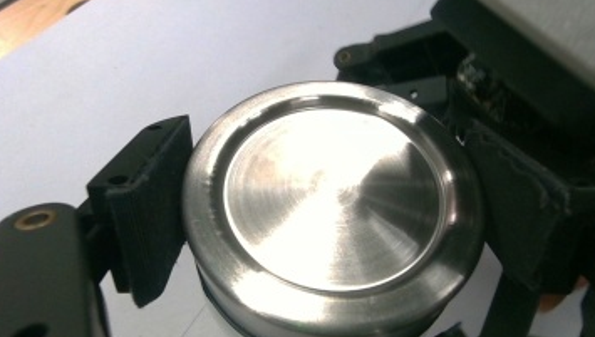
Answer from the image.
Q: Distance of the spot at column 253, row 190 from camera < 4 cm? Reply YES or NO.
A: NO
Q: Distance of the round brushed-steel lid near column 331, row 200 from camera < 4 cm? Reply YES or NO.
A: NO
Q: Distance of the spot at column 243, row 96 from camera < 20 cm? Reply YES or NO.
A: NO
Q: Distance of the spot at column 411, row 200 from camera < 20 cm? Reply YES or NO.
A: YES
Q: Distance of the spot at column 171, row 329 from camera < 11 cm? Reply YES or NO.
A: NO
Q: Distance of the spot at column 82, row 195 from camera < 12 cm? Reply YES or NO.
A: NO
